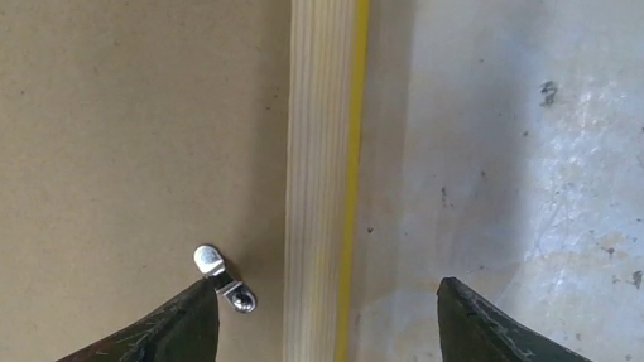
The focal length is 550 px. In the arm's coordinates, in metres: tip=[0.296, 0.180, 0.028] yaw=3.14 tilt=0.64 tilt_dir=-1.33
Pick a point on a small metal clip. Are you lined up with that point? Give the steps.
Small metal clip: pixel (232, 289)
Going straight down, the gripper lands at: (334, 277)
Offset right in the image ≈ -0.031 m
Offset up in the image ≈ -0.005 m
Image right, in the arm's axes = (cos(yaw), sin(yaw)) = (cos(3.14), sin(3.14)) = (-1.000, 0.002)
Image up, in the arm's axes = (-sin(yaw), cos(yaw)) = (-0.002, -1.000)
Move = offset right · image right + offset up · image up = -0.031 · (-1.000, 0.002) + (-0.005) · (-0.002, -1.000) = (0.031, 0.005) m
New position = tip + move = (0.296, 0.180) + (0.031, 0.005) = (0.327, 0.185) m
Distance to move = √(0.031² + 0.005²) = 0.031 m
Lined up (within 0.02 m)? 0.031 ≥ 0.02, so no
